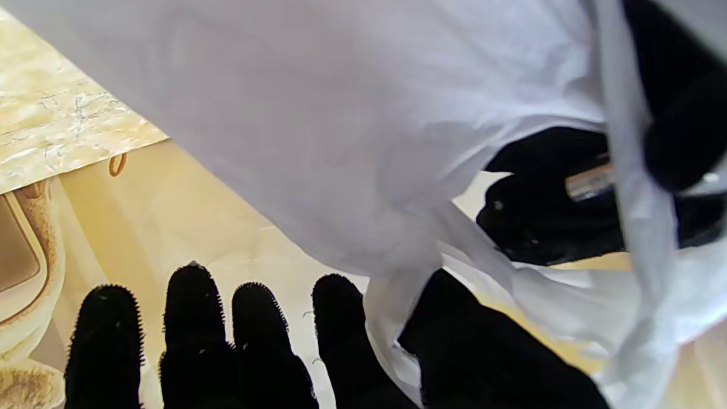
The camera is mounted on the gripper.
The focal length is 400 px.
* **depth at the surface at <89, 177>:** 39.1 centimetres
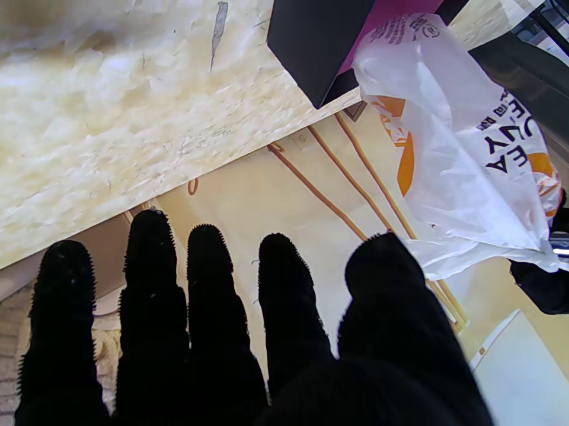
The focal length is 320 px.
* **depth at the surface at <342, 135>:** 61.9 centimetres
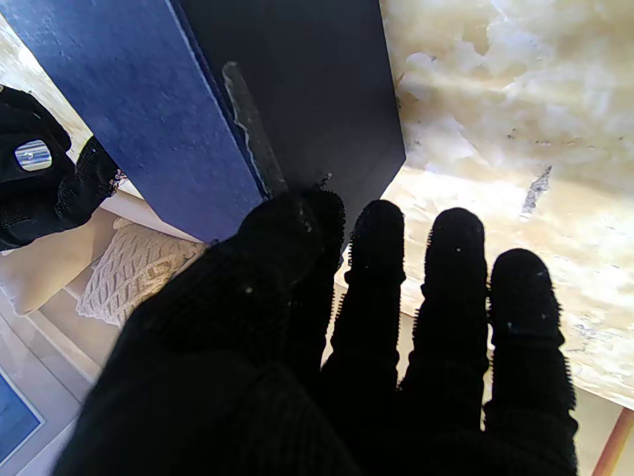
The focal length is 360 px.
* **depth at the surface at <624, 439>:** 29.5 centimetres
